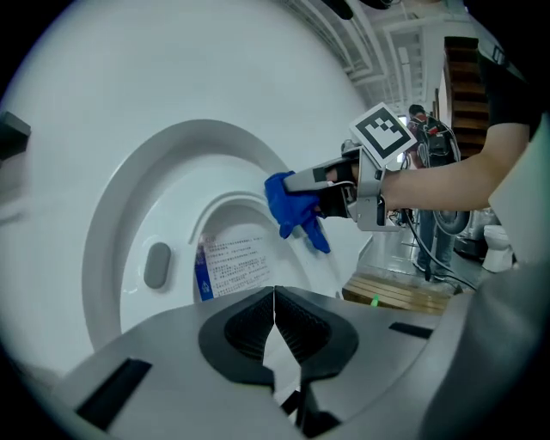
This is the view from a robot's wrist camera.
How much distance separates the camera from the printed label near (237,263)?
Around 20.3 cm
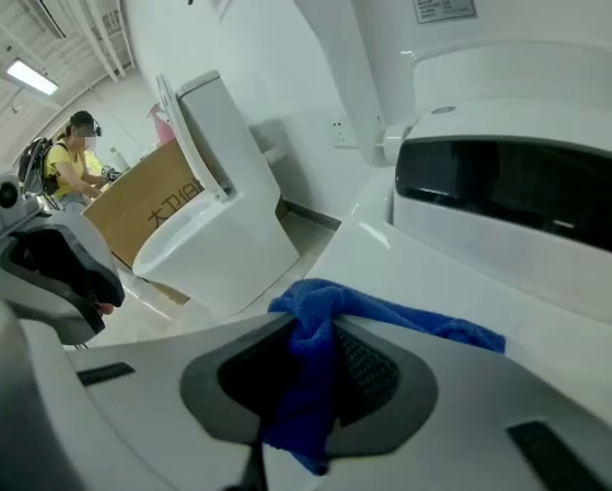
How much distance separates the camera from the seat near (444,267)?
Around 10.1 cm
